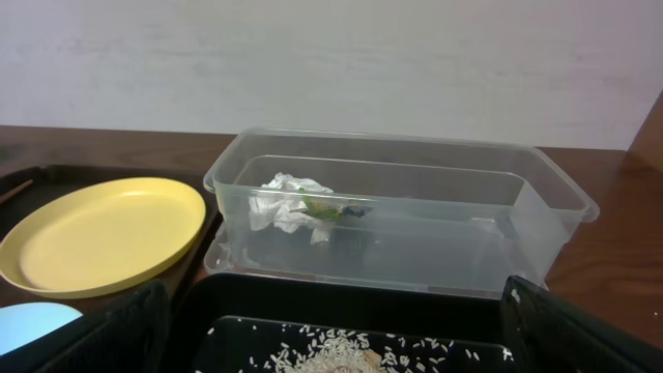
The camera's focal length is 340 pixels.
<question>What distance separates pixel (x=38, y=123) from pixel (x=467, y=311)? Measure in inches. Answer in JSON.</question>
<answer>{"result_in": 29.9}</answer>
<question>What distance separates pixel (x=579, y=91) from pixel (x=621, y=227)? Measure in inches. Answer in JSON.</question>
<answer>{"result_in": 10.5}</answer>
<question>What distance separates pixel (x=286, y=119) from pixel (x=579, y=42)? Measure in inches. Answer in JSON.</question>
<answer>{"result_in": 19.1}</answer>
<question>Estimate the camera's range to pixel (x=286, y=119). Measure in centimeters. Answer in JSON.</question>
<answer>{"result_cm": 59.3}</answer>
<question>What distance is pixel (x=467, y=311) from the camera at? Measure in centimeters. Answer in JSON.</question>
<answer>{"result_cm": 25.5}</answer>
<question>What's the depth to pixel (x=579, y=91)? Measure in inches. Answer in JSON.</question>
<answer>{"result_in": 22.0}</answer>
